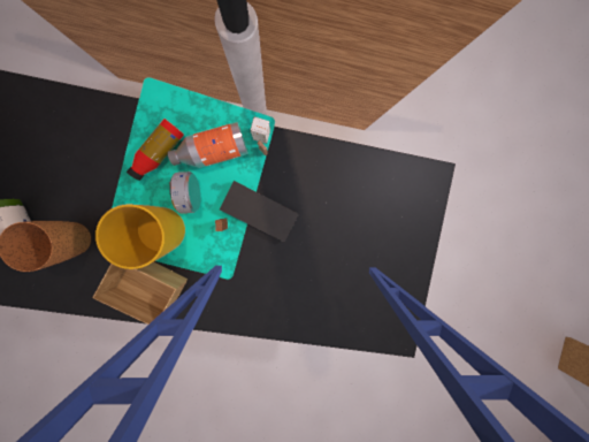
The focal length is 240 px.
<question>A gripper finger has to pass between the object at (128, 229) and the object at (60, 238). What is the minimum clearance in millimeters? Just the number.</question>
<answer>88</answer>
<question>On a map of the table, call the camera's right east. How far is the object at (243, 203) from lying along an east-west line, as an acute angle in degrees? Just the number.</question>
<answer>27</answer>
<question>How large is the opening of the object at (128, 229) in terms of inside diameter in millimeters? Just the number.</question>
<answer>108</answer>
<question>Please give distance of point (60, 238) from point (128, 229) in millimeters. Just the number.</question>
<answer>107</answer>
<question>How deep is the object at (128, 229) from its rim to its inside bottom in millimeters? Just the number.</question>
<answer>112</answer>
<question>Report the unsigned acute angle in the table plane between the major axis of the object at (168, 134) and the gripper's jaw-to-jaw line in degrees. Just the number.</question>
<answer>52</answer>
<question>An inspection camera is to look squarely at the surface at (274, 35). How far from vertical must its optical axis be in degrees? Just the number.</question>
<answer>90</answer>
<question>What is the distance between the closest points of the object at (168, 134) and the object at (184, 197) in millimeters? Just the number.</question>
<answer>49</answer>
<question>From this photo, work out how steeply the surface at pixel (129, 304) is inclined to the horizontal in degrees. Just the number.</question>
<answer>90</answer>
